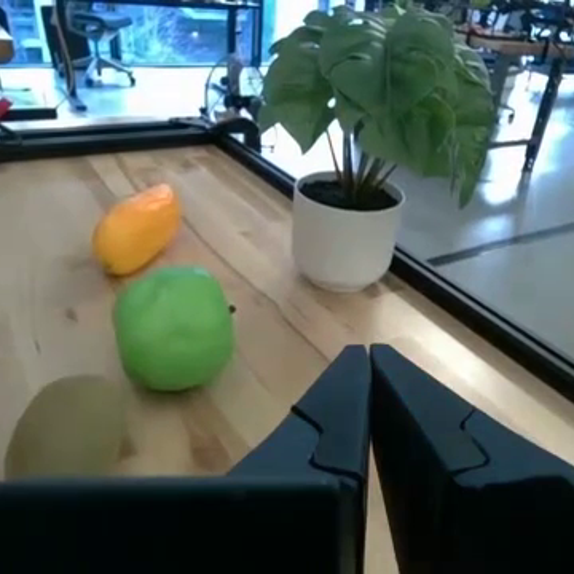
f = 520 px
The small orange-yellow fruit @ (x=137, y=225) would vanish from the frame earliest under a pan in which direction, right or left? Right.
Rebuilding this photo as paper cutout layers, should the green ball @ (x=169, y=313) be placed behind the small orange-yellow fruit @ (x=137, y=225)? No.
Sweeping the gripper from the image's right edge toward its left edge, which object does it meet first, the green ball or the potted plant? The potted plant.
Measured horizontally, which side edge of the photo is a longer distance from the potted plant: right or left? Left.
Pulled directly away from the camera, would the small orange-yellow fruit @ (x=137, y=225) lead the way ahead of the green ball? Yes.
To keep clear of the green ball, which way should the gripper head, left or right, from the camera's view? Right.
